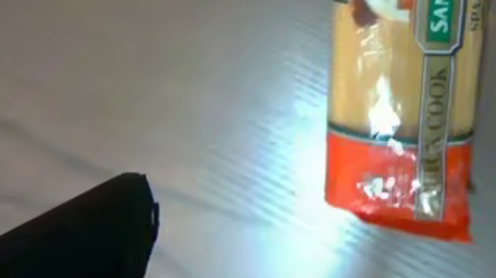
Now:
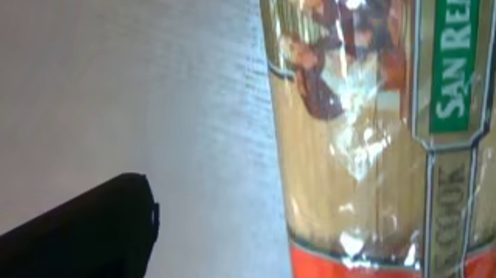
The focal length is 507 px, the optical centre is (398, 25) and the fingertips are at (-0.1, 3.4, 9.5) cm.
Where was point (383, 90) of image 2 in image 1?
[400, 9]
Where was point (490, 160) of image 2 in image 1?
[463, 69]
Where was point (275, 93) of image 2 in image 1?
[335, 15]
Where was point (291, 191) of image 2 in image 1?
[335, 86]
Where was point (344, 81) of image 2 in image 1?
[378, 2]
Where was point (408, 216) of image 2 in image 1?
[409, 103]
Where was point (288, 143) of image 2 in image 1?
[339, 48]
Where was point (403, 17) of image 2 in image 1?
out of view
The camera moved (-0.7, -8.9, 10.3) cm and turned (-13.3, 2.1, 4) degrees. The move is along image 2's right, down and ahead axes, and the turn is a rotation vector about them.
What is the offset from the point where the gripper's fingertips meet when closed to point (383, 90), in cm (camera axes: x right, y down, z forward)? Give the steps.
In image 1: (400, 9)
Lens distortion: small
Without the rotation = (400, 9) rotated by (13.3, -2.1, -4) degrees = (376, -111)
Parallax in y = -111 - 90 = -201 px
Pixels from centre = -111 - 25 = -136 px
Depth = (focal length × move down - pixels from centre × move ahead) / parallax = (507 × (-8.9) - (-136) × 10.3) / (-201) = (-4512.3 - (-1400.8)) / (-201) = -3111.5 / (-201) = 15.5 cm
Right of the camera = (x - centre x) × depth / focal length = (383 - 398) × 15.5 / 507 = -0.5 cm
Down from the camera = (y - centre y) × depth / focal length = (90 - 25) × 15.5 / 507 = 2.0 cm
Offset = (right, down, depth) - fingertips = (-0.5, 2.0, 15.5) - (-0.1, 3.4, 9.5) = (-0.4, -1.4, 6.0) cm
Between the fingers? no
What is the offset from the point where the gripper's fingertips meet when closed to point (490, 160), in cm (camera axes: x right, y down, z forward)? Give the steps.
In image 1: (463, 69)
Lens distortion: small
Without the rotation = (463, 69) rotated by (13.3, -2.1, -4) degrees = (443, -53)
Parallax in y = -53 - 160 = -213 px
Pixels from centre = -53 - 25 = -78 px
Depth = (focal length × move down - pixels from centre × move ahead) / parallax = (507 × (-8.9) - (-78) × 10.3) / (-213) = (-4512.3 - (-803.4)) / (-213) = -3708.9 / (-213) = 17.4 cm
Right of the camera = (x - centre x) × depth / focal length = (490 - 398) × 17.4 / 507 = 3.2 cm
Down from the camera = (y - centre y) × depth / focal length = (160 - 25) × 17.4 / 507 = 4.6 cm
Offset = (right, down, depth) - fingertips = (3.2, 4.6, 17.4) - (-0.1, 3.4, 9.5) = (3.3, 1.2, 7.9) cm
Between the fingers? no
